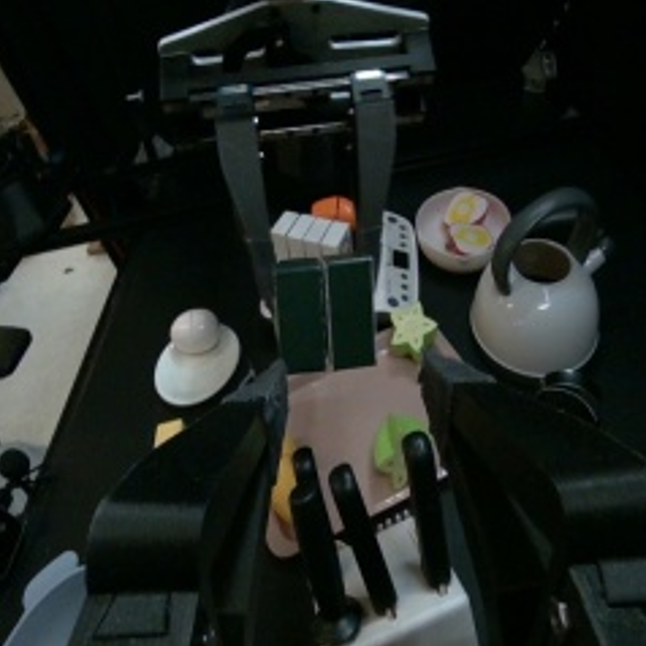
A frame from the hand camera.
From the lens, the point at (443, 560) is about 20.3 cm away.
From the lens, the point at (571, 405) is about 37.9 cm away.
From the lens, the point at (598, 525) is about 6.9 cm away.
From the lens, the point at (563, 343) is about 43.9 cm away.
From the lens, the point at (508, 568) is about 10.1 cm away.
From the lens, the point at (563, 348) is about 44.0 cm away.
